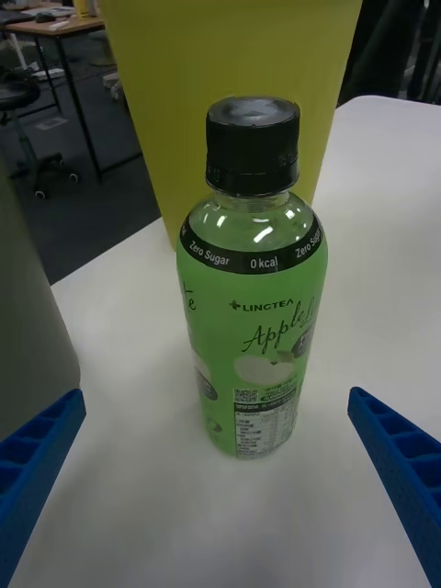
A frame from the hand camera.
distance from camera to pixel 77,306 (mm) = 349
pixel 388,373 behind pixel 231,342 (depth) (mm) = 131
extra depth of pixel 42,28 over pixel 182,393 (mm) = 1311
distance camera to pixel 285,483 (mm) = 226
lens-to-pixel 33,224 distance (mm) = 1772
